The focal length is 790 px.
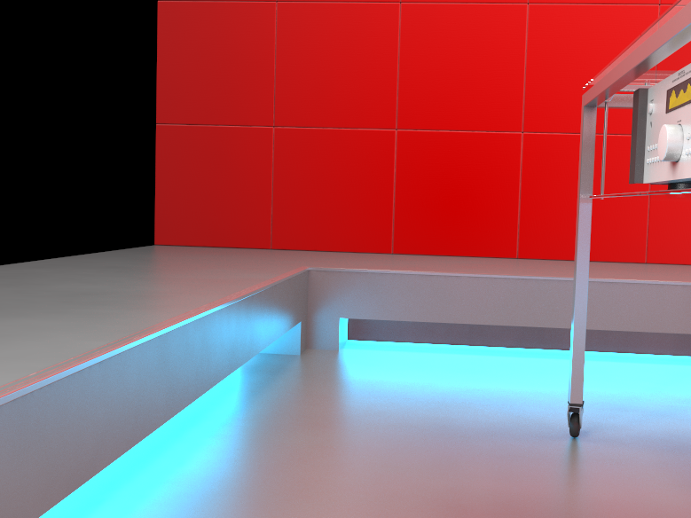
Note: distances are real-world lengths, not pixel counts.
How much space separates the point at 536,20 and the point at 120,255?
5.89ft

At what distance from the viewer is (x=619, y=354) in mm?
2461

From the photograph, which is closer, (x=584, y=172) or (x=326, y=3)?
(x=584, y=172)

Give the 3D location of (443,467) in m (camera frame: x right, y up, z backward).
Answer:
(0.17, -0.36, -1.36)

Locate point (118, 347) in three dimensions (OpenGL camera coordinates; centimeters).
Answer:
(-30, -12, -106)

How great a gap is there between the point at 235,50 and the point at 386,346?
1.45m

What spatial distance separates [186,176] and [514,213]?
4.41 ft

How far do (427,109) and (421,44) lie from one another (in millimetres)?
256

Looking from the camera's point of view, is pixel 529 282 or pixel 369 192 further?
pixel 369 192

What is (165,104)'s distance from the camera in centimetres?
326

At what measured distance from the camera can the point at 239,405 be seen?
174 cm

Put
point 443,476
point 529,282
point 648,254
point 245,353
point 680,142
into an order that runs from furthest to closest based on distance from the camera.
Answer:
point 648,254 > point 529,282 > point 245,353 > point 443,476 > point 680,142

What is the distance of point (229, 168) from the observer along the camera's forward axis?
10.6 feet

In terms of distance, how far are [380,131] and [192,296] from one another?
1.69 m

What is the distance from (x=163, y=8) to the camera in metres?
3.24

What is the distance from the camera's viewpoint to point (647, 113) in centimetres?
116

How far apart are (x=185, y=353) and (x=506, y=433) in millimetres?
669

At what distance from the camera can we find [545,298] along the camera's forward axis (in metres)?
2.32

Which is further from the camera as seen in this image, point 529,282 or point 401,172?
point 401,172

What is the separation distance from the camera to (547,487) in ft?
4.17

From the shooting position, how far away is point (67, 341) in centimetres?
111

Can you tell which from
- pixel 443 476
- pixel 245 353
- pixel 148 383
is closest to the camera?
pixel 148 383

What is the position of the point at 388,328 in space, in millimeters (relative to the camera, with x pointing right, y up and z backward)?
(141, -230, -2591)
